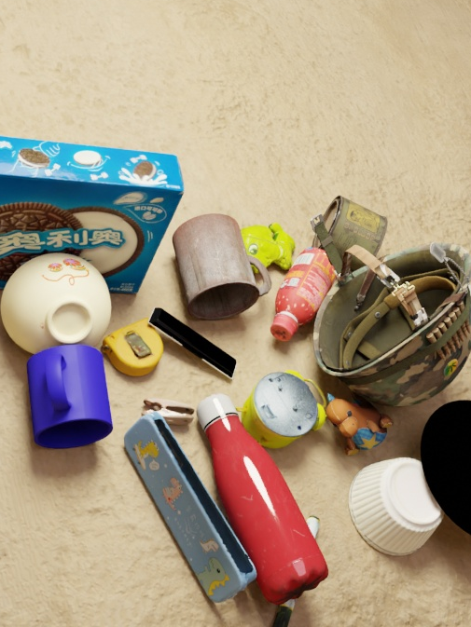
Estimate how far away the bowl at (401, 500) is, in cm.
101.6
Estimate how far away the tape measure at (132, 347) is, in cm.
98.7
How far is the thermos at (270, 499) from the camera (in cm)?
93.4
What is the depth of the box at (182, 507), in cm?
89.5
